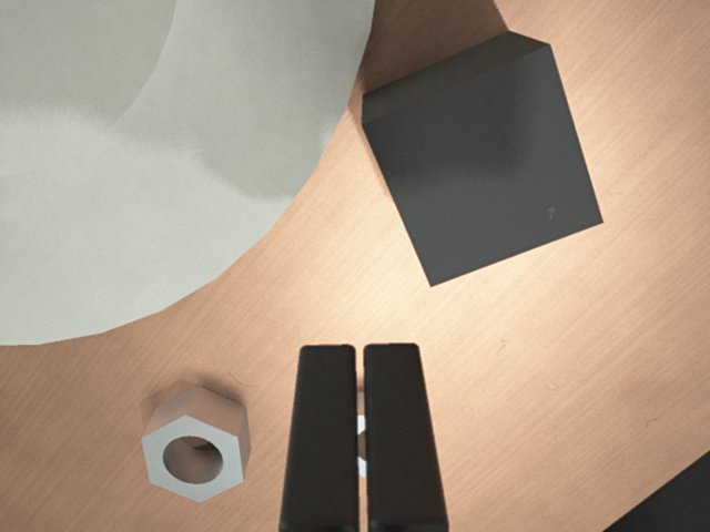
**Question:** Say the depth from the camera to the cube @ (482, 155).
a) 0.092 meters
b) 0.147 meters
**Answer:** b

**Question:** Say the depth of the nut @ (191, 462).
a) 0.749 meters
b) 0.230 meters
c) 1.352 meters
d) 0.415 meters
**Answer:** b

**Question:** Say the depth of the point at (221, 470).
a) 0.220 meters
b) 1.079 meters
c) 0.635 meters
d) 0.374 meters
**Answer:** a

